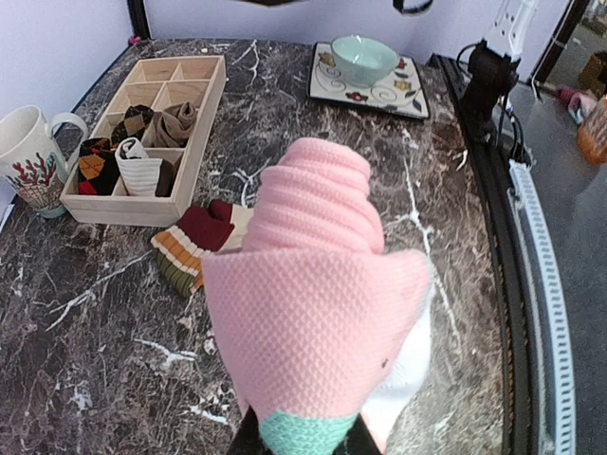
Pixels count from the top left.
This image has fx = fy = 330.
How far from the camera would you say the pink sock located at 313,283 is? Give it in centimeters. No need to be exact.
About 6 cm
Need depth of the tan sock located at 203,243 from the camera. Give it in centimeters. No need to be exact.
About 35 cm
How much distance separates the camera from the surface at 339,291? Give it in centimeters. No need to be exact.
About 6 cm
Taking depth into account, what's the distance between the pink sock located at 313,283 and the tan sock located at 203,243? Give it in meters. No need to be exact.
About 0.30 m
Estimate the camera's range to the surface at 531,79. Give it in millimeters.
About 616 mm
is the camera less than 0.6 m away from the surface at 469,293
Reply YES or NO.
YES
